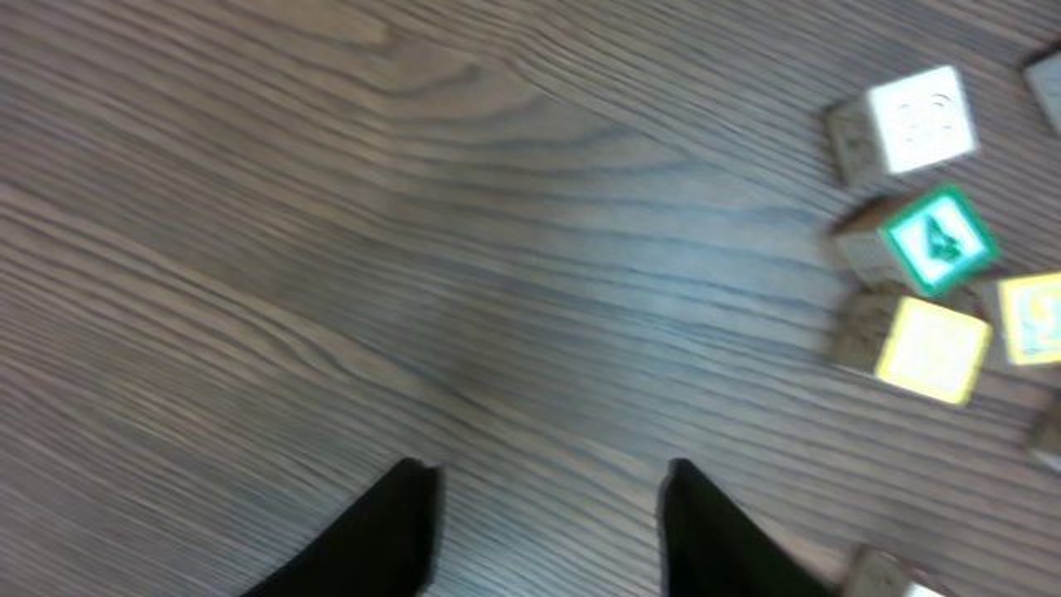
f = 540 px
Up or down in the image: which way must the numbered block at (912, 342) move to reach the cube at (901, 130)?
up
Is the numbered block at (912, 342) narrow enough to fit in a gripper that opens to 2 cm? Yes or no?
No
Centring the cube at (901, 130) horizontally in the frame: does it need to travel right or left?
left
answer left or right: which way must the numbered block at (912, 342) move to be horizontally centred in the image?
left
